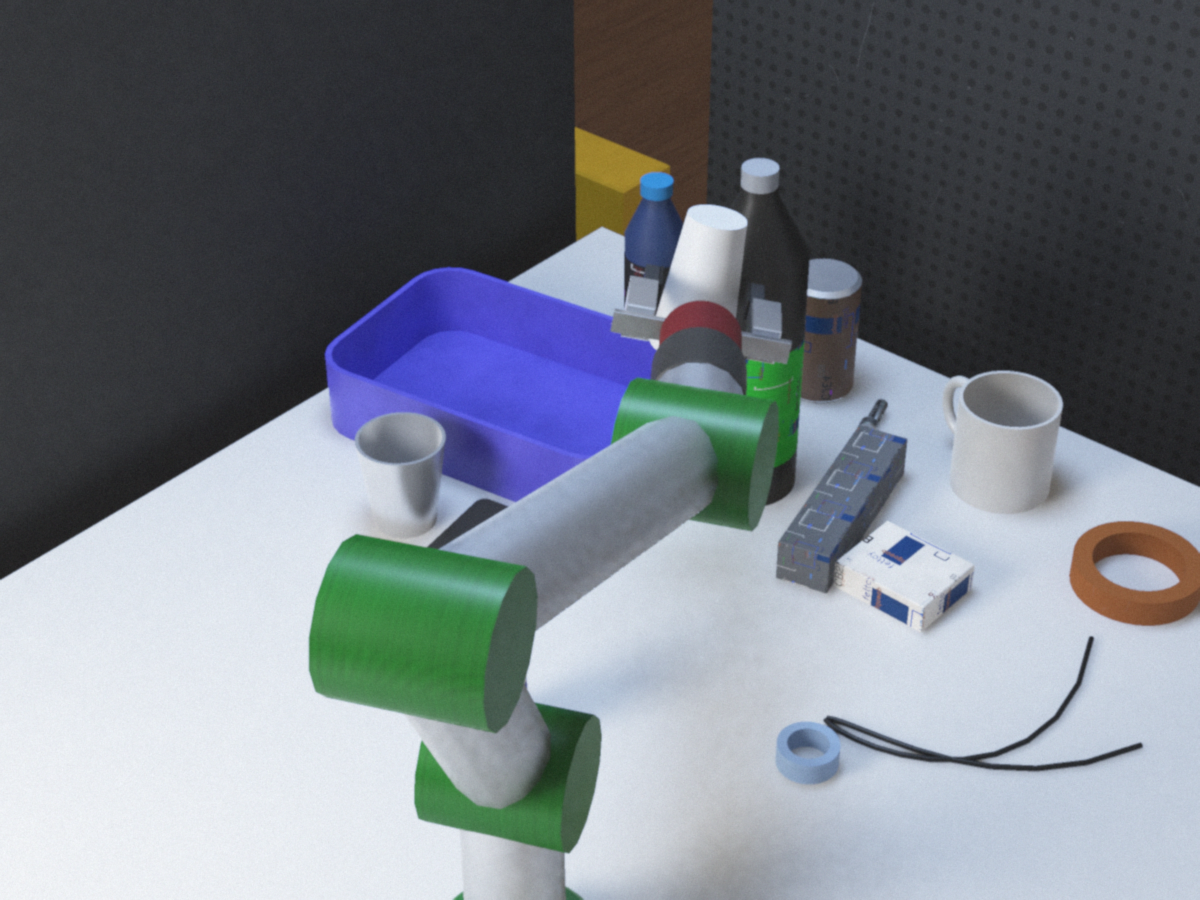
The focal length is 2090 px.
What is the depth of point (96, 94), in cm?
168.2
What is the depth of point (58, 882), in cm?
147.7
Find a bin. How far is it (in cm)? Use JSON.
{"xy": [488, 376], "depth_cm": 198.1}
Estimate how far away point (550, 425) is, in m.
1.92
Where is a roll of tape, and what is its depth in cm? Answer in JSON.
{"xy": [805, 766], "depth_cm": 154.1}
